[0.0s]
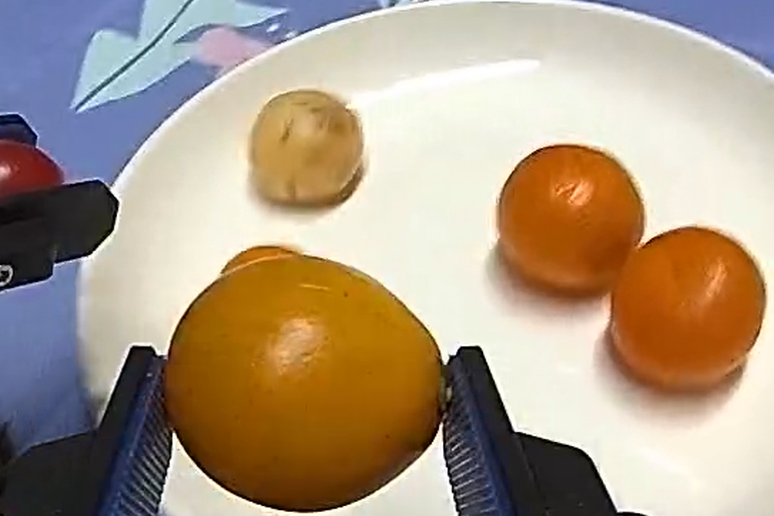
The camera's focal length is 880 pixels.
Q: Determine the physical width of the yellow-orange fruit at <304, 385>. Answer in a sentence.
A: I'd estimate 3.7 cm.
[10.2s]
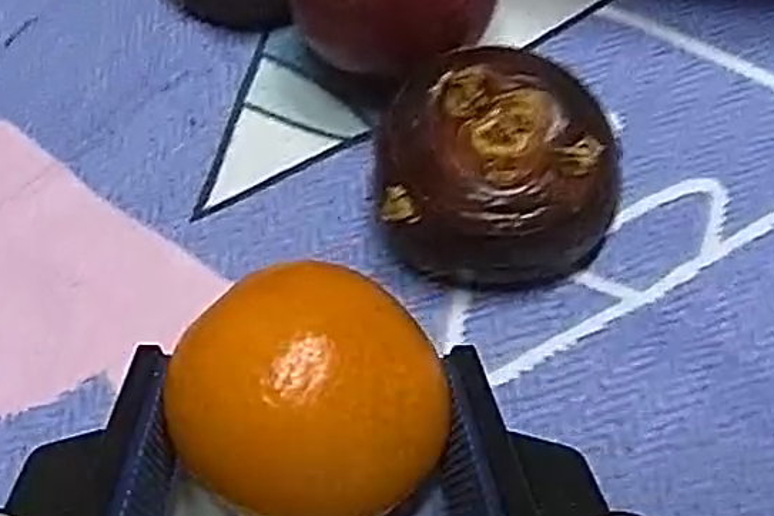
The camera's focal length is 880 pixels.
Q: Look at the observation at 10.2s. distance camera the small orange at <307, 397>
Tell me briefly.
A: Maybe 9.8 cm.
